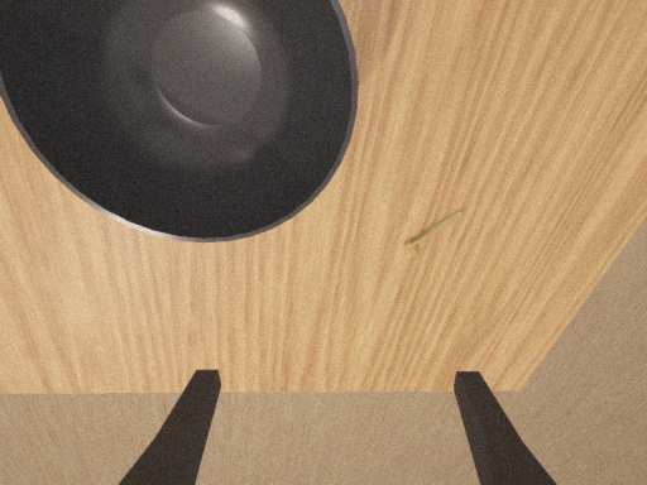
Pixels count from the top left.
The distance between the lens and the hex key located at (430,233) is 0.302m.
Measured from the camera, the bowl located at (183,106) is 0.230m away.
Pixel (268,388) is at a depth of 0.404m.
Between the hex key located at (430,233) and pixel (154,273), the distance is 0.221m.
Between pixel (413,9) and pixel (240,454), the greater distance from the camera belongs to pixel (240,454).
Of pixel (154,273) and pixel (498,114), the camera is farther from pixel (154,273).
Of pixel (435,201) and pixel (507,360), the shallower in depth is pixel (435,201).
